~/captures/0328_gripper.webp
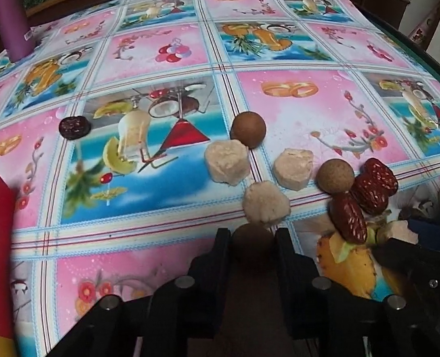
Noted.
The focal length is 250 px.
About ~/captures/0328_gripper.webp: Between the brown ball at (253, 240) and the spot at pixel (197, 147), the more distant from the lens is the spot at pixel (197, 147).
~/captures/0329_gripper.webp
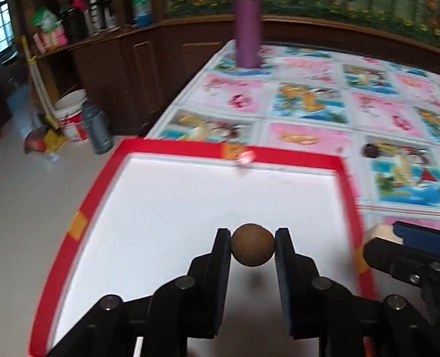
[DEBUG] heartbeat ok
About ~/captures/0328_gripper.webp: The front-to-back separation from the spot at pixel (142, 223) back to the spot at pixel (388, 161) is 2.2 centimetres.
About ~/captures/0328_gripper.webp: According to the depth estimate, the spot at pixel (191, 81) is 21.1 centimetres from the camera.
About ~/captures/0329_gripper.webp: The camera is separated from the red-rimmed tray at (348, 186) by 22.5 centimetres.
